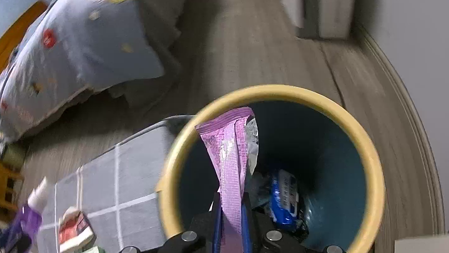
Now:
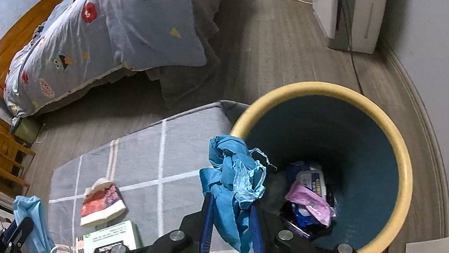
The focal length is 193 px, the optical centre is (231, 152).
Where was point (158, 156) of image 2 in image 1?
[114, 182]
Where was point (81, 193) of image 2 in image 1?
[57, 221]
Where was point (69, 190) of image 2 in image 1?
[49, 217]
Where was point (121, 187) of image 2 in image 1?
[89, 214]
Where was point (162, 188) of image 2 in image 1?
[120, 214]
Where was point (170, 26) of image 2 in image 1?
[121, 42]
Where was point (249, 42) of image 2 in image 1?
[213, 42]
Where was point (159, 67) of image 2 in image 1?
[119, 84]
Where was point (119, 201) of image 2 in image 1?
[88, 228]
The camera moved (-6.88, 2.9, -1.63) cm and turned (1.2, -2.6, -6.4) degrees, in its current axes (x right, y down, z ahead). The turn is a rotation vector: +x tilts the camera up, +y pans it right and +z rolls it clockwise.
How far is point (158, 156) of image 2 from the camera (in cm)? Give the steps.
In image 1: (114, 182)
Lens distortion: too large to triangulate
Depth ≈ 30.7 cm
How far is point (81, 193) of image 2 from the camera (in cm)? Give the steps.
In image 1: (57, 221)
Lens distortion: too large to triangulate
Depth ≈ 31.9 cm
